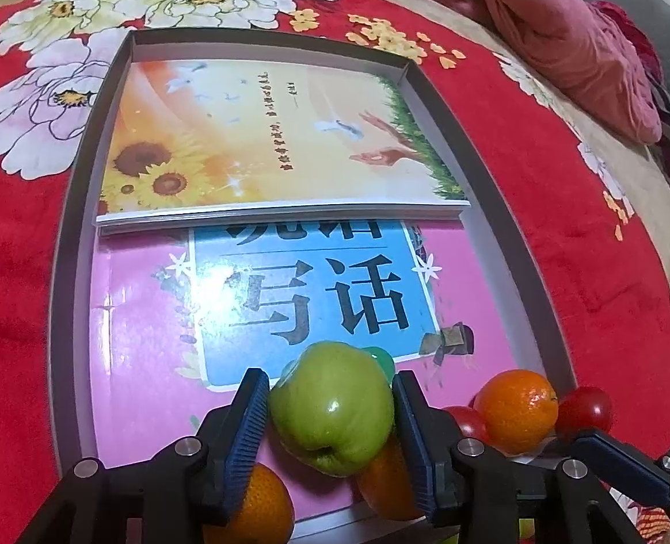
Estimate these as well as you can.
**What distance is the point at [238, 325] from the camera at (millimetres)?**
Its depth is about 140 millimetres.

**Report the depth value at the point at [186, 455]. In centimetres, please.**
Roughly 7.0 centimetres.

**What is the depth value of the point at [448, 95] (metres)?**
Roughly 0.281 metres.

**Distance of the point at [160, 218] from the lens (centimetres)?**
Depth: 13.9 centimetres.

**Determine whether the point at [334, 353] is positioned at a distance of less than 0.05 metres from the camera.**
no

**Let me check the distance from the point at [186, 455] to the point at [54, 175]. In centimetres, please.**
Close to 16.2 centimetres.

